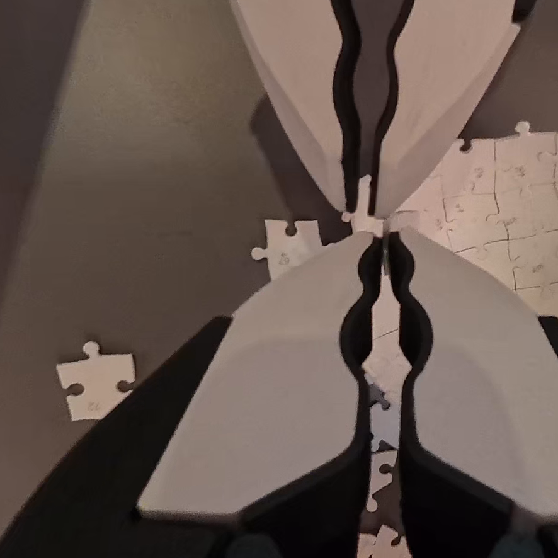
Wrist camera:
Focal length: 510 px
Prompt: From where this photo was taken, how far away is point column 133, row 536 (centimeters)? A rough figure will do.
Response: approx. 7 cm

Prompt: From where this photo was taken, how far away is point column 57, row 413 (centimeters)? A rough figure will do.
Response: approx. 24 cm

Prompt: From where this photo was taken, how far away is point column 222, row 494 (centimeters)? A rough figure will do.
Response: approx. 7 cm

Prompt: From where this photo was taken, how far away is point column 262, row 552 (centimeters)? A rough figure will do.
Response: approx. 6 cm

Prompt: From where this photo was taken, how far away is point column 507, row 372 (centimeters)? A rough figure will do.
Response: approx. 8 cm

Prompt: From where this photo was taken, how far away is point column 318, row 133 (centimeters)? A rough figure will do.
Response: approx. 12 cm

